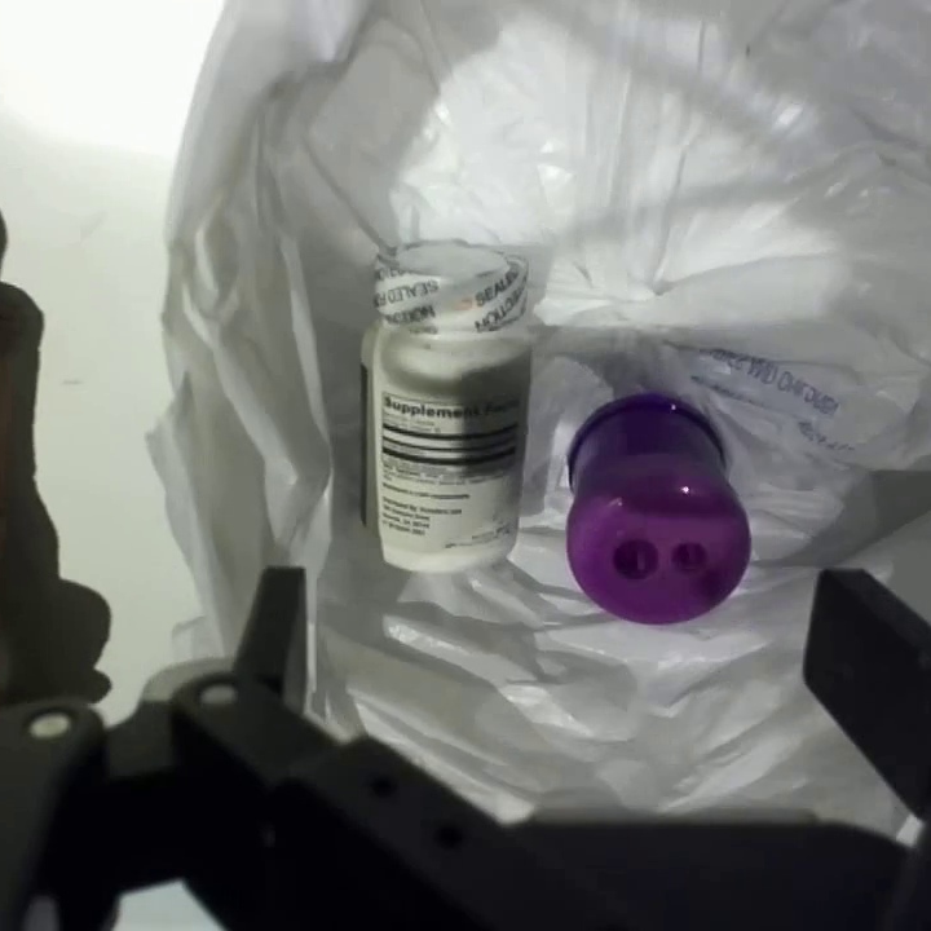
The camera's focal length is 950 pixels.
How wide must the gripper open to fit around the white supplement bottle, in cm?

4.3

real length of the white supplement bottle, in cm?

8.9

